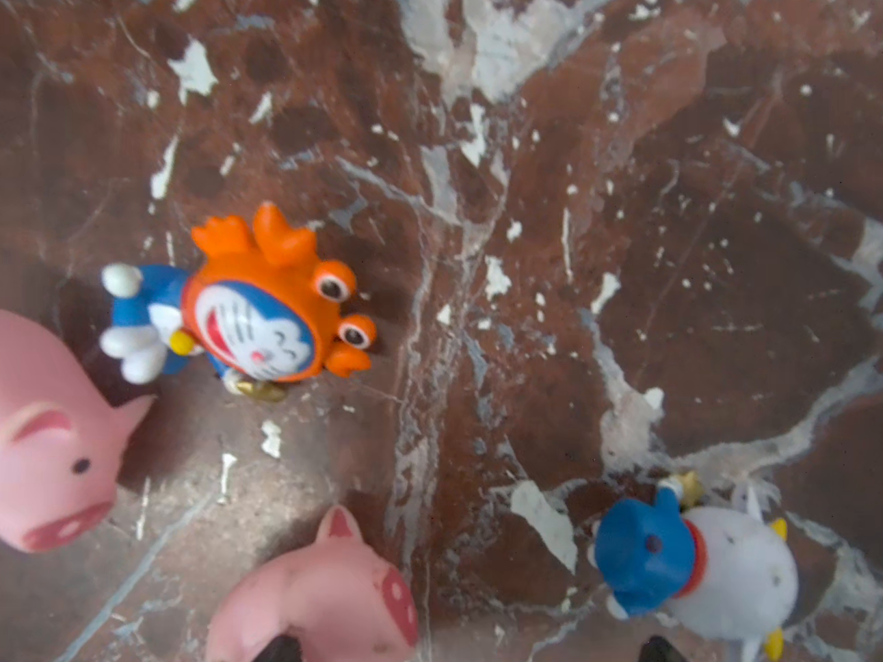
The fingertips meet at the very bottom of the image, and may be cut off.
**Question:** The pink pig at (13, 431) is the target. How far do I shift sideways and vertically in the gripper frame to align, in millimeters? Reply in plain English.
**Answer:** The alignment correction needed for the pink pig at (13, 431) in the end effector's frame is 80 mm to the left and 44 mm up.

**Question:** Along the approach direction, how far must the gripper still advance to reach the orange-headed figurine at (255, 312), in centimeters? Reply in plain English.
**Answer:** Moving straight along its axis, the tool tip reaches the level of the orange-headed figurine at (255, 312) after 2.2 cm.

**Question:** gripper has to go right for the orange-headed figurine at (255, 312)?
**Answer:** No.

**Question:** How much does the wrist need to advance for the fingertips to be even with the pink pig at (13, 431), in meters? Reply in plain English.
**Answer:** Along the gripper's pointing direction, the pink pig at (13, 431) lies ahead of the fingertips by 0.011 m.

